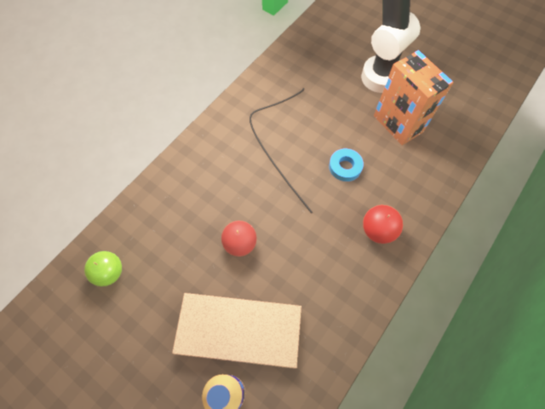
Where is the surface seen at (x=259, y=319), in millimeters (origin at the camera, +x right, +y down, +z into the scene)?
(-23, 195, 665)

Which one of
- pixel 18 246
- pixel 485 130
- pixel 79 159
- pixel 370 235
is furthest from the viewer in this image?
pixel 79 159

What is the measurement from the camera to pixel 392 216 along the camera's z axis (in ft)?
2.298

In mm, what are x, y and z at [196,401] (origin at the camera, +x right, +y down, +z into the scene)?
(-125, 322, 637)

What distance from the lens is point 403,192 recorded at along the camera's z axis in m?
0.793

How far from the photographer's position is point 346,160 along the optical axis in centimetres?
82.2

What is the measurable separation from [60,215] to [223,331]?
1268 millimetres

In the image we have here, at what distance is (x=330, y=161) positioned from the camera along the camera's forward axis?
801 mm

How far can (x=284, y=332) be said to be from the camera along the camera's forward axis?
656 millimetres

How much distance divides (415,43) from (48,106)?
167.6 centimetres

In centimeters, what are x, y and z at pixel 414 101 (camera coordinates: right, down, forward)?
(26.6, -19.3, 73.3)

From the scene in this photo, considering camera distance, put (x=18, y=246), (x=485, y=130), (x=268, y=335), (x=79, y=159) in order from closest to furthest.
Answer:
(x=268, y=335), (x=485, y=130), (x=18, y=246), (x=79, y=159)

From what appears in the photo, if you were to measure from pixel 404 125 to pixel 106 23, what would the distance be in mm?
1904

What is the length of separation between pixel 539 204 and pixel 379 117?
0.887 meters

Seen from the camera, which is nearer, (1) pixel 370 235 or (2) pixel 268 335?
(2) pixel 268 335

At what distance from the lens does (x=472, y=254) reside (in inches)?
61.34

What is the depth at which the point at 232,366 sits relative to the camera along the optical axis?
65.9 cm

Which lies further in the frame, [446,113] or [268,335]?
[446,113]

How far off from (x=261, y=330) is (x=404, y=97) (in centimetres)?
50.8

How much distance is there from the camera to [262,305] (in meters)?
0.675

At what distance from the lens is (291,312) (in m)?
0.670

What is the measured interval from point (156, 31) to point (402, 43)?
1.660 meters
